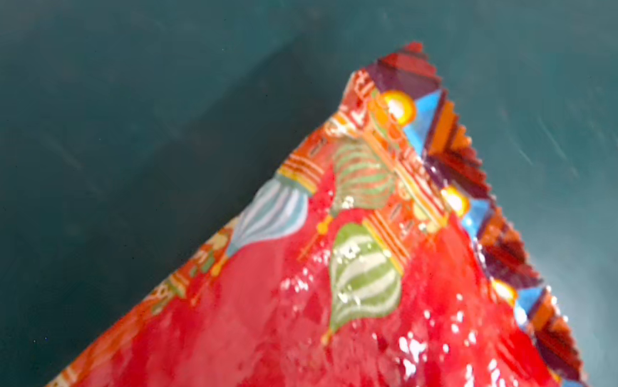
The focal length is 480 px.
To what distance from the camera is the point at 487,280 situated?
4.78 inches

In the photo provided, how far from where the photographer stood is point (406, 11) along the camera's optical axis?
131mm

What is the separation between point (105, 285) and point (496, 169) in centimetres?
11.0

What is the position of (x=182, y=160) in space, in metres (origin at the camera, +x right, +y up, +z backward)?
(-0.031, 0.008, -0.113)

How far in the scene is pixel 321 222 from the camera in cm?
10.1

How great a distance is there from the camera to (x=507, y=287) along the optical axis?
12.6 centimetres

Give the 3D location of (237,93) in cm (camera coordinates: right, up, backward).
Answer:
(-1.8, 2.3, -11.7)

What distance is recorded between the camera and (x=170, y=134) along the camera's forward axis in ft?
0.37

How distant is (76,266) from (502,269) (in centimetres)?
10.3

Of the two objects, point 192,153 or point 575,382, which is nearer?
point 192,153

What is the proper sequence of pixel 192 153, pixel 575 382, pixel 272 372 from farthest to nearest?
pixel 575 382
pixel 192 153
pixel 272 372

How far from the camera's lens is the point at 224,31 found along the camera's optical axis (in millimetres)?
115

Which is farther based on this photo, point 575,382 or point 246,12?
point 575,382

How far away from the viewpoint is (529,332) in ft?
0.42

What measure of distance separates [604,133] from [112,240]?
149mm

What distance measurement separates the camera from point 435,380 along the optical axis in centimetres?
10.6

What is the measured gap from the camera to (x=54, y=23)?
0.335ft

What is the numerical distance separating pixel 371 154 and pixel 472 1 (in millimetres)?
62

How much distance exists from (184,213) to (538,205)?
0.10 metres

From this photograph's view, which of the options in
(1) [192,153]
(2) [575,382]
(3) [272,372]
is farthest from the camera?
(2) [575,382]

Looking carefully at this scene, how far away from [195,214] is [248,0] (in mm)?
51

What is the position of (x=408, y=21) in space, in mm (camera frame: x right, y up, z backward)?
(27, 44, -131)

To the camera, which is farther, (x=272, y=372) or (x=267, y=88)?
(x=267, y=88)
